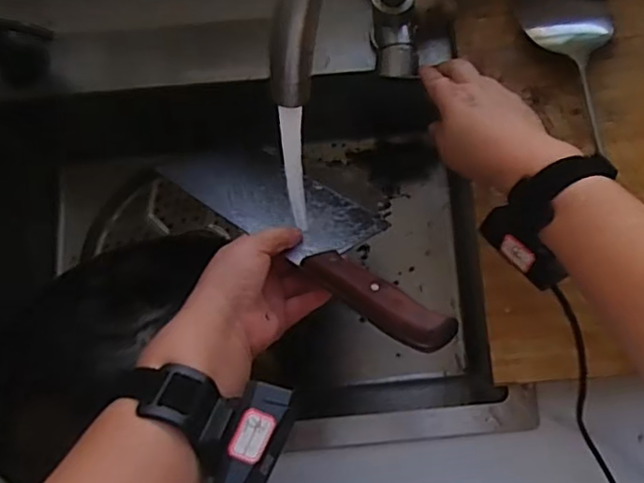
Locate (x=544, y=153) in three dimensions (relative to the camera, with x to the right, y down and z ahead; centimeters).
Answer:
(15.3, -6.1, 39.8)

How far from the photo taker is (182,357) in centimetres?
39.9

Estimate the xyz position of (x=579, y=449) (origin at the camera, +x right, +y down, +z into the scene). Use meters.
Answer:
(0.233, 0.187, 0.541)

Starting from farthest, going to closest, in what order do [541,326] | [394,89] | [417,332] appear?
1. [394,89]
2. [541,326]
3. [417,332]

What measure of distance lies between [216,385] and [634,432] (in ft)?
1.246

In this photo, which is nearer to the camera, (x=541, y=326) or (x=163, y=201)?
(x=541, y=326)

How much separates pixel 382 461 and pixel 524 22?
44.5cm

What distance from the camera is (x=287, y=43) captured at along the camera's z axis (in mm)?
315

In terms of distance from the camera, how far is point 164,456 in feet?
1.180

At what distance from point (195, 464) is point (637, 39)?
53.2 centimetres

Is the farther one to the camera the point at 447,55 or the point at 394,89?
the point at 394,89

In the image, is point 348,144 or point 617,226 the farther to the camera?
point 348,144

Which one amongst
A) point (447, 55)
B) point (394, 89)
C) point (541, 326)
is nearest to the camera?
point (541, 326)

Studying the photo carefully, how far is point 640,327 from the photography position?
1.081 ft

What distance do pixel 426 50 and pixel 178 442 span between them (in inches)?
17.48

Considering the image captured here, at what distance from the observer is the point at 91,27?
0.687 meters

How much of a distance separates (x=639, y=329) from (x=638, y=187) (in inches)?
10.27

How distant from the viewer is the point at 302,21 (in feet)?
1.014

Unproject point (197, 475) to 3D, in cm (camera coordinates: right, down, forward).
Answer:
(-7.0, 13.4, 37.8)

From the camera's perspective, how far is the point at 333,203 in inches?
21.87

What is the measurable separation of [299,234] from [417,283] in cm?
31.3

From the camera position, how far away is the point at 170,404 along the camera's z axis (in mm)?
374

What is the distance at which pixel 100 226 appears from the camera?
0.816 m
